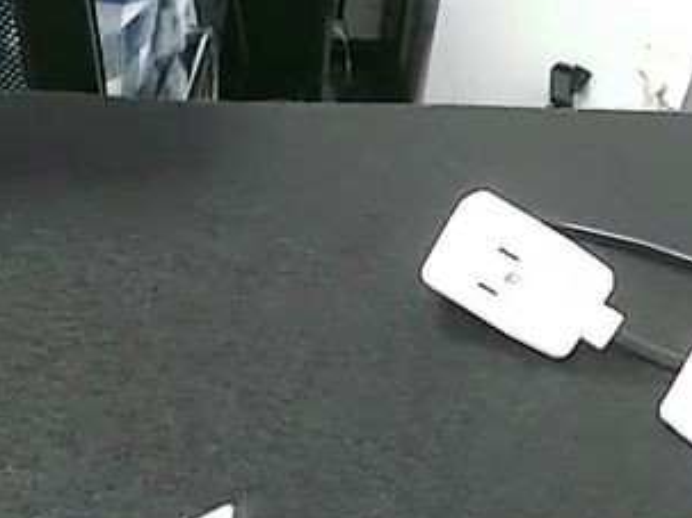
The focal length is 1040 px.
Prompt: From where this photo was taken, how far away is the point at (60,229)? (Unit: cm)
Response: 32 centimetres or so.

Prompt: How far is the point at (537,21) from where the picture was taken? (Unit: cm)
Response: Approximately 151 centimetres.

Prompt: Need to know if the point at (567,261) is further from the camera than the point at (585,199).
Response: No.

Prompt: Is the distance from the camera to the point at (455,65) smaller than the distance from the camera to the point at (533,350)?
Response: No.

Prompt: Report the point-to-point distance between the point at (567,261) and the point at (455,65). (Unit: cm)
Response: Roughly 133 centimetres.

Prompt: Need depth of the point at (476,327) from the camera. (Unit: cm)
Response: The camera is 30 centimetres from the point at (476,327).

